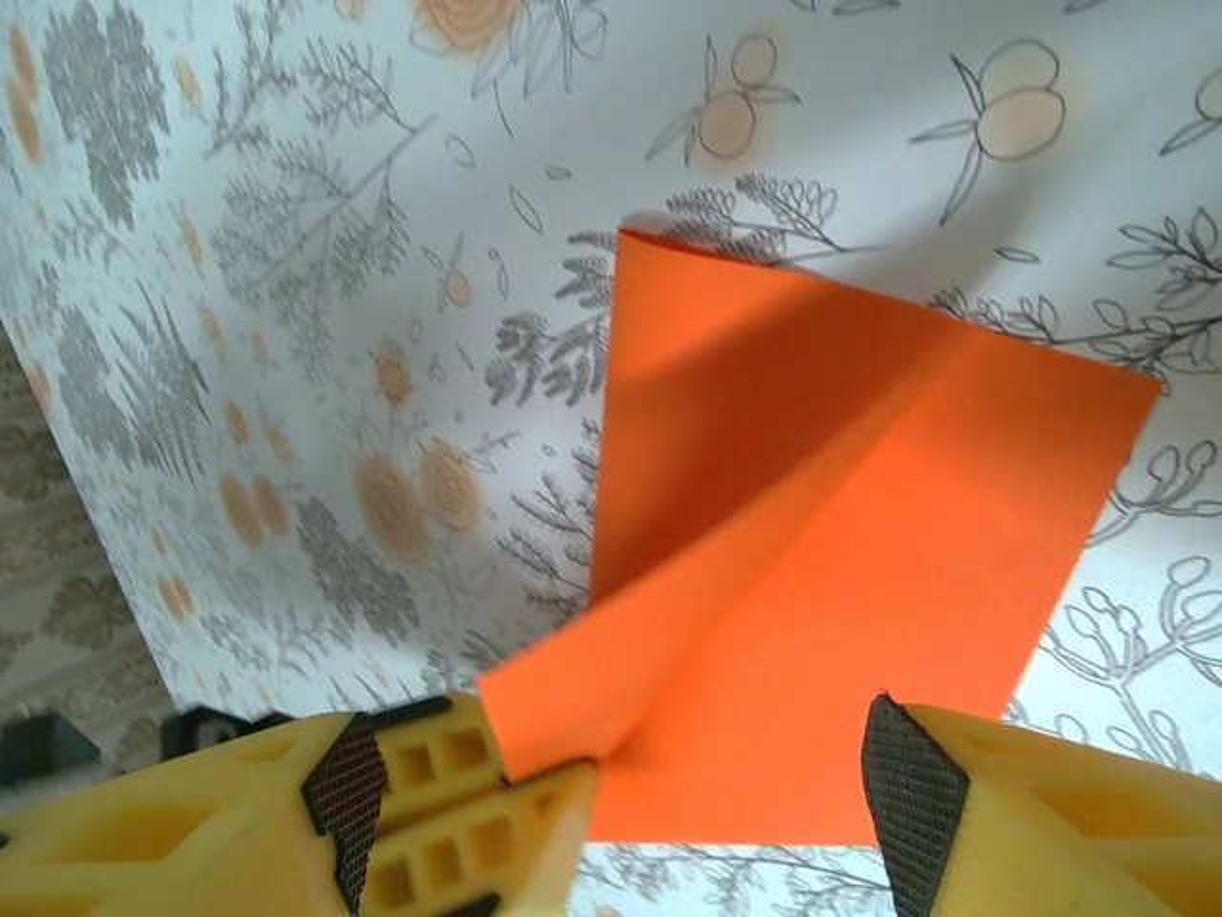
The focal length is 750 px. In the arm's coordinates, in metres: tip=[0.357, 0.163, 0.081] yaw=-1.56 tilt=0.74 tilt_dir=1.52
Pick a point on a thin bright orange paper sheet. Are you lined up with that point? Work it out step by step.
Thin bright orange paper sheet: pixel (854, 482)
Where the gripper would land if lowered vertically: (865, 540)
Offset right in the image ≈ -0.003 m
Offset up in the image ≈ 0.011 m
Image right, in the arm's axes = (cos(yaw), sin(yaw)) = (cos(-1.56), sin(-1.56)) = (0.011, -1.000)
Image up, in the arm's axes = (-sin(yaw), cos(yaw)) = (1.000, 0.011)
Move = offset right · image right + offset up · image up = -0.003 · (0.011, -1.000) + 0.011 · (1.000, 0.011) = (0.011, 0.003) m
Goal = tip + move = (0.357, 0.163) + (0.011, 0.003) = (0.368, 0.166) m
Length of the move = √(0.011² + 0.003²) = 0.011 m
Lined up (within 0.02 m)? 0.011 < 0.02, so yes
